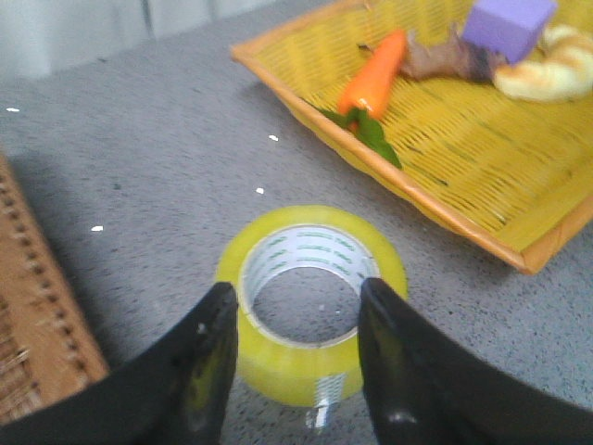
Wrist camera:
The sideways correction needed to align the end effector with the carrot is 6.3 centimetres right.
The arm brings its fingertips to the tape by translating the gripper 0.0 centimetres left, 8.9 centimetres down and 8.9 centimetres forward.
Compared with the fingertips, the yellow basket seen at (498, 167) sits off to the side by 17.1 centimetres right.
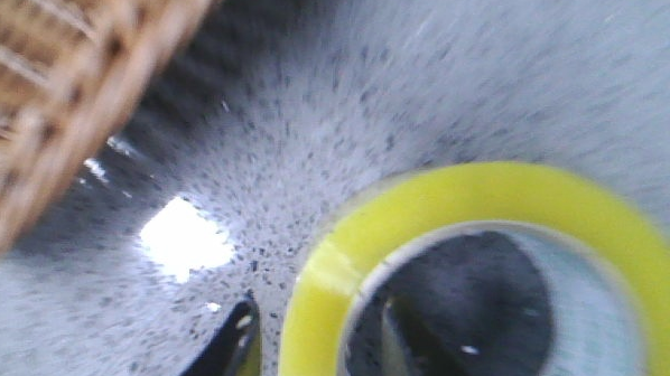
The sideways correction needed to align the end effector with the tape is 5.4 centimetres right.
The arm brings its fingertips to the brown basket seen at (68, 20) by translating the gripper 7.6 centimetres left, 6.0 centimetres up and 8.3 centimetres forward.
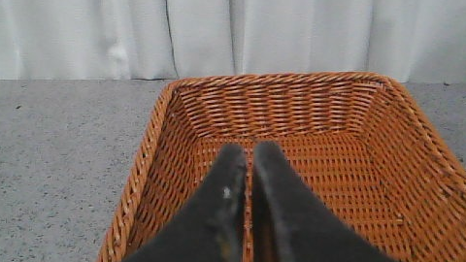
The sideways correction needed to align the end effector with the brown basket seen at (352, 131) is 11.8 centimetres right.
